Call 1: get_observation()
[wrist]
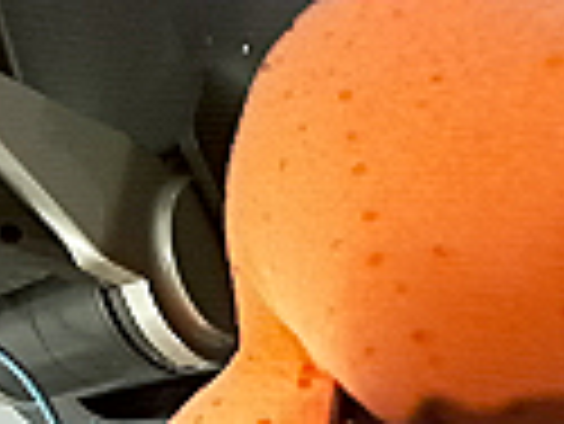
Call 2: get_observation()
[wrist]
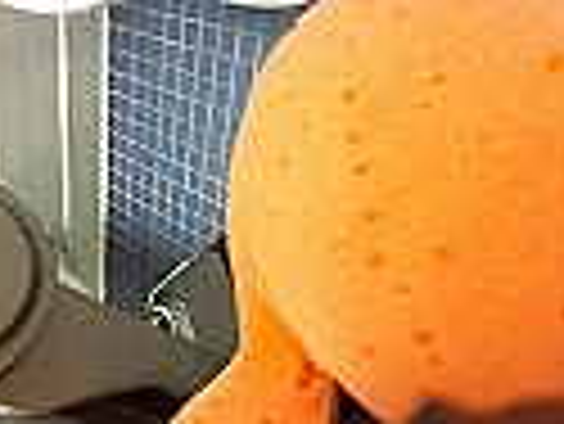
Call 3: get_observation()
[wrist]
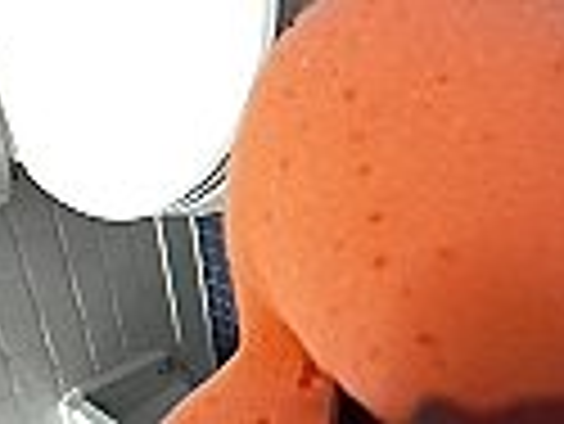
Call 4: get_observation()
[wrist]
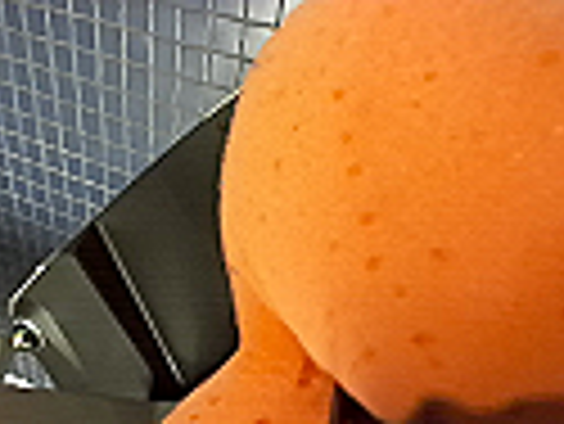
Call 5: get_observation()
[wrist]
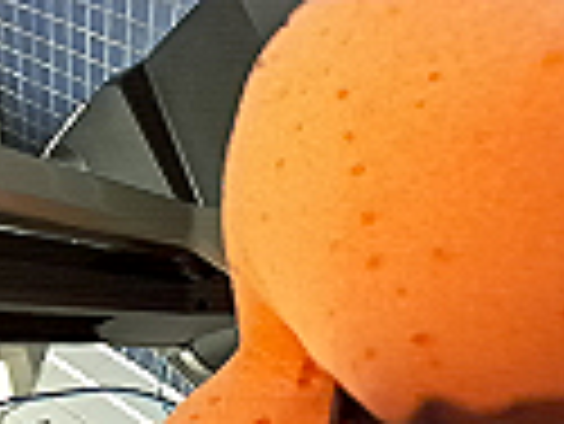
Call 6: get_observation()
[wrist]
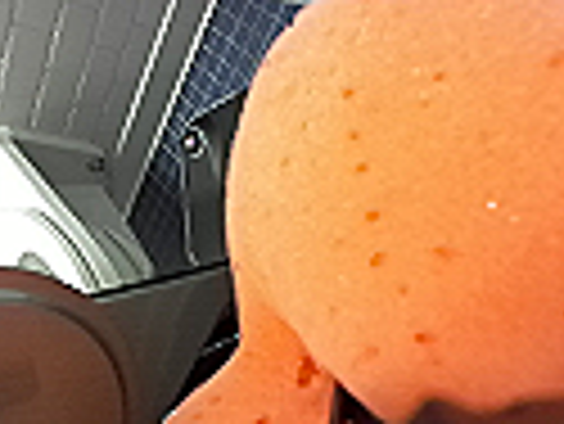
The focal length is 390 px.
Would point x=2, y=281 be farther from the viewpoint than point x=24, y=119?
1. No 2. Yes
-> 1
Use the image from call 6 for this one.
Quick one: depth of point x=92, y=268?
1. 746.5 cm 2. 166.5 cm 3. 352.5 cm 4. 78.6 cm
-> 4
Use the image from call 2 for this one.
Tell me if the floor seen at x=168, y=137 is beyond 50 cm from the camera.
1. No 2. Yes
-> 2
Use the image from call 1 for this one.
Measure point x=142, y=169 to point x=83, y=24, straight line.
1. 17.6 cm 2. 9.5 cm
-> 1
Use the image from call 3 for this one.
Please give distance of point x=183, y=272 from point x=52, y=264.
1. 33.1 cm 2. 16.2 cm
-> 1
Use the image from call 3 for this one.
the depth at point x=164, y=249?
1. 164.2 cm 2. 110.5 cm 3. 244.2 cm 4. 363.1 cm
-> 2
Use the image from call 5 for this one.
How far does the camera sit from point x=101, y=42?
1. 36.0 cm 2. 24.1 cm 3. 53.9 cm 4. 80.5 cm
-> 4
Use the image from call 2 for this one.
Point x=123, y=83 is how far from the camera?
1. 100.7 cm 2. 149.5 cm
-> 1
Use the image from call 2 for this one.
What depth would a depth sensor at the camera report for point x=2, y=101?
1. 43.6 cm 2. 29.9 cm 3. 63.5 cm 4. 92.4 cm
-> 4
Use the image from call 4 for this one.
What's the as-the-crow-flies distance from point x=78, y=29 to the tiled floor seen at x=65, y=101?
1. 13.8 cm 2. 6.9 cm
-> 1
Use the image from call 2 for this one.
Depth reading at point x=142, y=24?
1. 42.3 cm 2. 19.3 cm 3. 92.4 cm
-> 3
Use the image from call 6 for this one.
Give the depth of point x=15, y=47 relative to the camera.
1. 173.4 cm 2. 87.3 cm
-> 2
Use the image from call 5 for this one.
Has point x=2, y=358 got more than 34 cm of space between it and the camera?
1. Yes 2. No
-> 1
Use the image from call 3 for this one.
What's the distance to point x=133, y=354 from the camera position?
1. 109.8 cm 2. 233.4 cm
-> 1
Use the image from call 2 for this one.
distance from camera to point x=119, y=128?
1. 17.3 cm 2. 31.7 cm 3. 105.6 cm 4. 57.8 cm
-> 3
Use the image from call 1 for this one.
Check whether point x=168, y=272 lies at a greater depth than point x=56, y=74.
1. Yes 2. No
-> 2
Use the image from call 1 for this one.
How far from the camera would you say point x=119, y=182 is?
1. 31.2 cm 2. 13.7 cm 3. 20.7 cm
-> 3
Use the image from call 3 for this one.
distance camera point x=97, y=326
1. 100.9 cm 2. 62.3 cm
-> 1
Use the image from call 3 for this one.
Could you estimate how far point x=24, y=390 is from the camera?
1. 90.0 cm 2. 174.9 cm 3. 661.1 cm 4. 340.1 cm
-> 1
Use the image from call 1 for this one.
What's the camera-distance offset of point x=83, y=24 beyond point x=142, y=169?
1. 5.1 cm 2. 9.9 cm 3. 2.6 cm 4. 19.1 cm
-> 2
